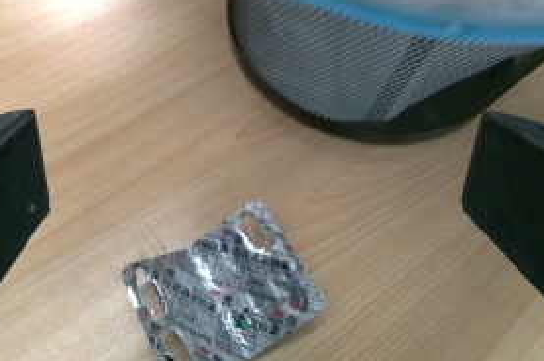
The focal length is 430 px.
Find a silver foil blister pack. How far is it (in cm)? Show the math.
Position in the image: (232, 285)
Edges: (148, 334), (296, 257)
Apparent size = √((296 − 148)² + (334 − 257)²) = 167 px
Physical size ≈ 6.9 cm
Distance = focal length × physical size / apparent size = 430 × 6.9 / 167 = 17.8 cm
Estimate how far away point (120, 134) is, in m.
0.247
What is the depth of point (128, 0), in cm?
30.7
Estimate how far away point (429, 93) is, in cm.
23.2
